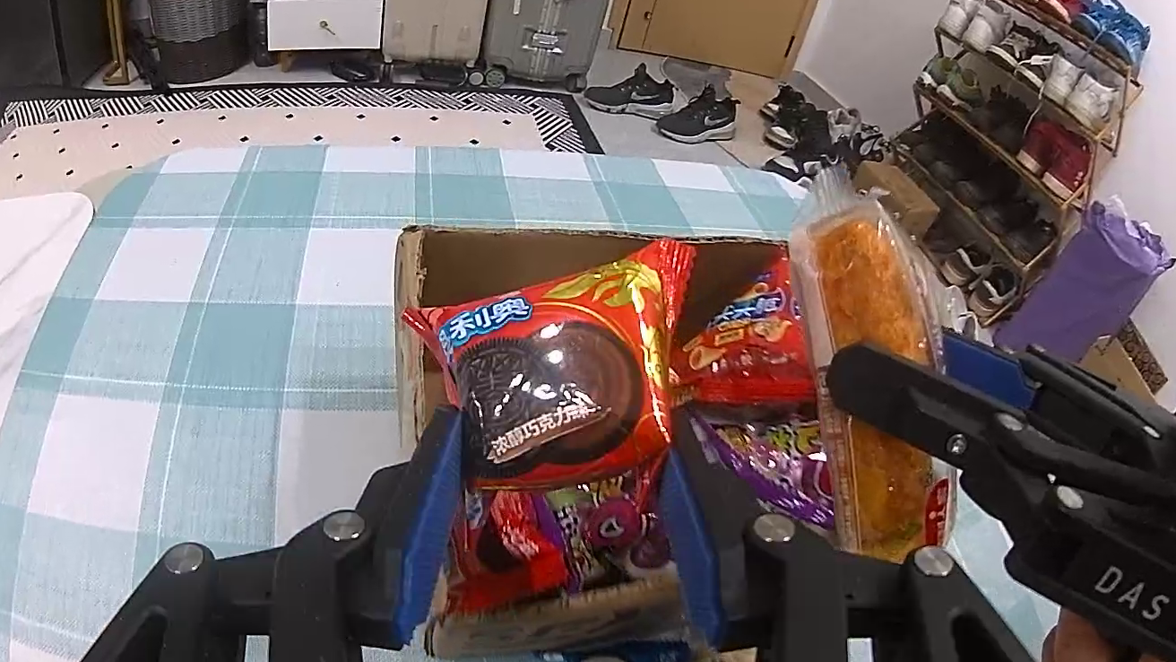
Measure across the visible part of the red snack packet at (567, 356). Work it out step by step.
Real span ≈ 4.9 cm
Edges: (547, 281), (601, 476)
Span in pixels = √((601 − 547)² + (476 − 281)²) = 202 px
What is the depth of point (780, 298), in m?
0.275
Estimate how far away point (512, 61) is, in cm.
181.1
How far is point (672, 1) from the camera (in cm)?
265.4
